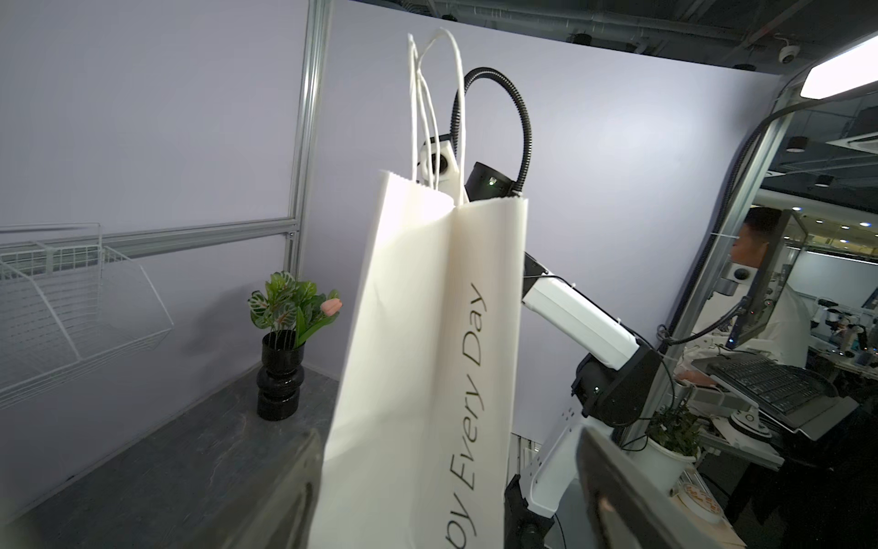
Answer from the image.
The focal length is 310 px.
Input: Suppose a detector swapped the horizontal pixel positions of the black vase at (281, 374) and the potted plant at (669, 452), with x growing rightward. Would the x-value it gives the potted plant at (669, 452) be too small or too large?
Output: too small
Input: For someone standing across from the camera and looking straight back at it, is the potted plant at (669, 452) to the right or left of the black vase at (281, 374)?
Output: left
